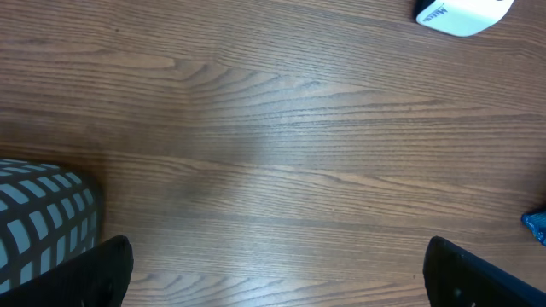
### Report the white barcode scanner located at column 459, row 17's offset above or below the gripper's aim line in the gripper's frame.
0.075 meters up

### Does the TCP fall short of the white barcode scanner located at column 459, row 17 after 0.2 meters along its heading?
yes

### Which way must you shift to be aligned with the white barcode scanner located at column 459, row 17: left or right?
right

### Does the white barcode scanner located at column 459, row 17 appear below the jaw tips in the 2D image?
no

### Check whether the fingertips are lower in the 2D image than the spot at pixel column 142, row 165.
yes

